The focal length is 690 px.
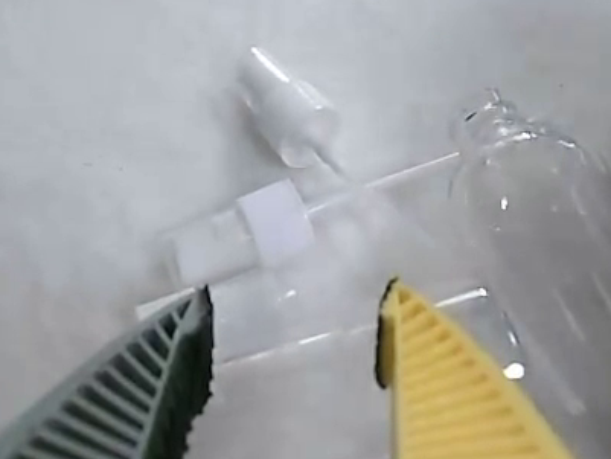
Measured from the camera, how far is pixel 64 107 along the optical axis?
243 mm

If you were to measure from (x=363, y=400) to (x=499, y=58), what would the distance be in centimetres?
13.0

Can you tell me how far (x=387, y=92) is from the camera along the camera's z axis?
0.239 m

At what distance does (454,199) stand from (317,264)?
0.048 m

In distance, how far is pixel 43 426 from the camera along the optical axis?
9.0cm

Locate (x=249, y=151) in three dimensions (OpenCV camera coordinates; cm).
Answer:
(-1.9, -2.6, 23.0)

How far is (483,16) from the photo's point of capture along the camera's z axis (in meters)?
0.254

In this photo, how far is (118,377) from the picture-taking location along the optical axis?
0.332 feet

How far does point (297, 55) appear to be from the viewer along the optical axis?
0.249m

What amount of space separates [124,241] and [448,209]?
4.02 inches

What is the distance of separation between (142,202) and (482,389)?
14.5cm

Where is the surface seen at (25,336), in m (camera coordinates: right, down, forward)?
(-0.083, 0.032, 0.203)

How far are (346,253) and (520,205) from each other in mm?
55

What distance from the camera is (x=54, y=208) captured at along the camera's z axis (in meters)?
0.223

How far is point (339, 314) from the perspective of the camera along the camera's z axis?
0.201 m

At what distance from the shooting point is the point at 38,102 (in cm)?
24.5

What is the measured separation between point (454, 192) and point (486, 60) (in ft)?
0.186

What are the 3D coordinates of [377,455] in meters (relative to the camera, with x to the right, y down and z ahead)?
(0.018, 0.057, 0.183)
